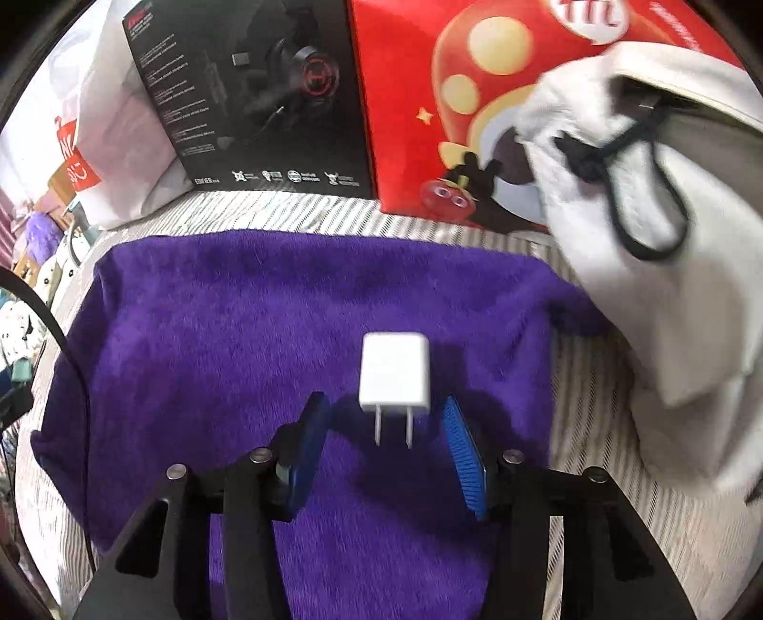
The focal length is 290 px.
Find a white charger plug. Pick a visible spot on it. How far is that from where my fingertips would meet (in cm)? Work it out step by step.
Where the fingertips would meet: pixel (389, 405), depth ~ 12.9 cm
White charger plug: pixel (396, 358), depth ~ 11.3 cm
Ahead = object depth - fingertip depth = 11.3 - 12.9 = -1.6 cm
Right of the fingertips ~ 0.2 cm
Down from the fingertips ~ -2.3 cm
Distance = sqrt(ahead**2 + right**2 + down**2) = sqrt((-1.6)**2 + 0.2**2 + (-2.3)**2) = 2.8 cm
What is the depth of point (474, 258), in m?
0.123
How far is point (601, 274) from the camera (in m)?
0.070
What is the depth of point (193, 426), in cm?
13.0
